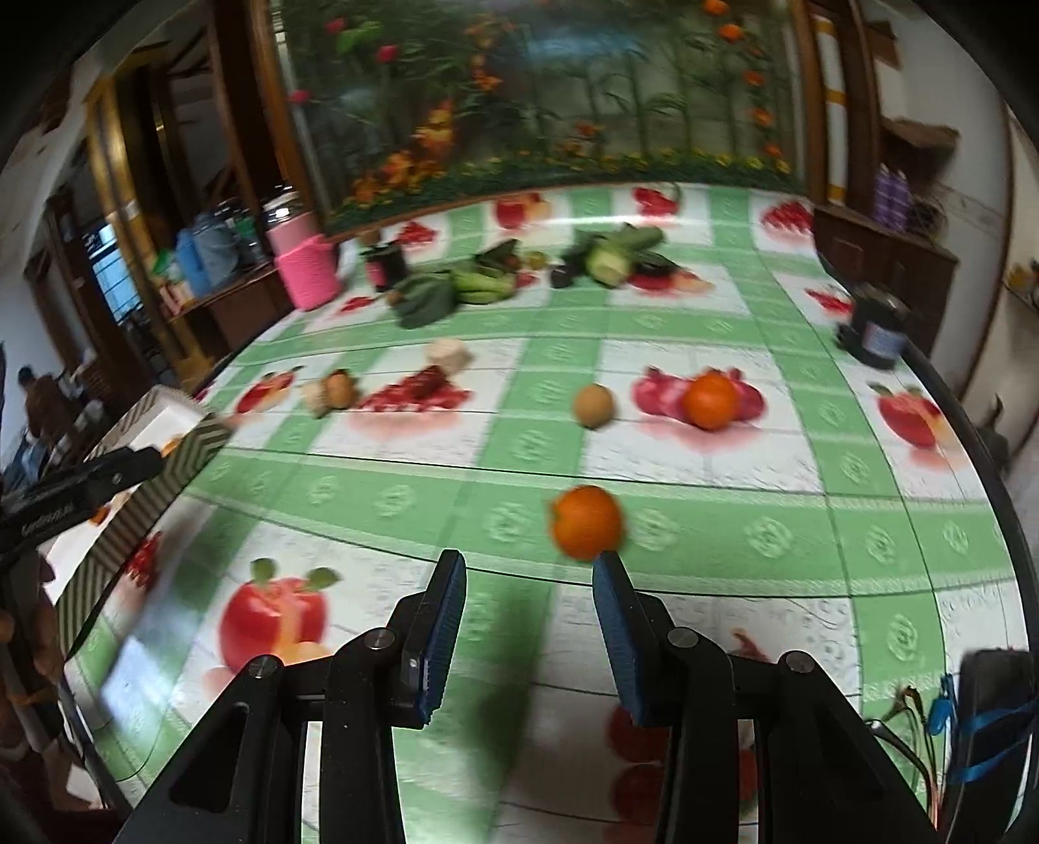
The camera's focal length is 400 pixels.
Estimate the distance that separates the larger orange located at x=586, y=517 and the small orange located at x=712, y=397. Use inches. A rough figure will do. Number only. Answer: 4
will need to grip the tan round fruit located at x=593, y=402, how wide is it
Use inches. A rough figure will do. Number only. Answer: 1
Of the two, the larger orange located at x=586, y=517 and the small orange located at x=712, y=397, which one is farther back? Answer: small orange
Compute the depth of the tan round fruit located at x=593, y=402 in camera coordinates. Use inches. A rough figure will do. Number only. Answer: 9
